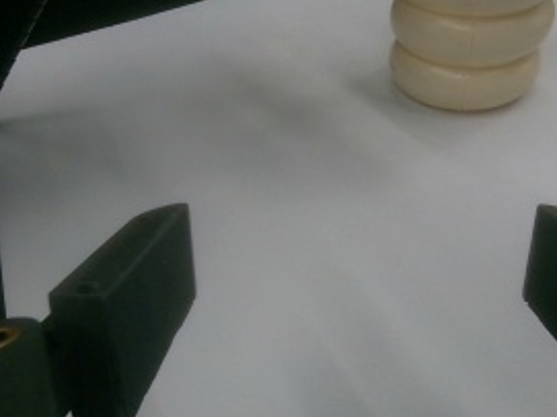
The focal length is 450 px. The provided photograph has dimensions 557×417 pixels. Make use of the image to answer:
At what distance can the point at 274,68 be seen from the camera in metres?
0.363

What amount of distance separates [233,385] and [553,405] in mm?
124

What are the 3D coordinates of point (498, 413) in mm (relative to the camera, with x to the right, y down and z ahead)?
(82, 77, 161)

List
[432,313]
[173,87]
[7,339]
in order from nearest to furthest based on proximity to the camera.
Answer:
1. [7,339]
2. [432,313]
3. [173,87]

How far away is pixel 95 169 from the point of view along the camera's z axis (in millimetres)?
299

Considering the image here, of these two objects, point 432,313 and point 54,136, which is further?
point 54,136

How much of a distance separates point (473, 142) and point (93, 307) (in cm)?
25.5

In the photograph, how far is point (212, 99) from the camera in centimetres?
34.1

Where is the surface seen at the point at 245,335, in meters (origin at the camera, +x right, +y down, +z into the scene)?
(-0.014, 0.056, 0.201)

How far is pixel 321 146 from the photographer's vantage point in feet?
0.936

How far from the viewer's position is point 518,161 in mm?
252

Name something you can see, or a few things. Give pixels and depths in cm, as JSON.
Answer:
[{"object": "holder", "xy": [471, 33], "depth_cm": 24.7}]

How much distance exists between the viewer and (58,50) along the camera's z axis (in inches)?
17.08

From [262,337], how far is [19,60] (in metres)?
0.380

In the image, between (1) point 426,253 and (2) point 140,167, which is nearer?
(1) point 426,253

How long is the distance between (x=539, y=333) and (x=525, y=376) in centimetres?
2.2

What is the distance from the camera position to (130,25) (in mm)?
458

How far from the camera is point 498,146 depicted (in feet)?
0.861
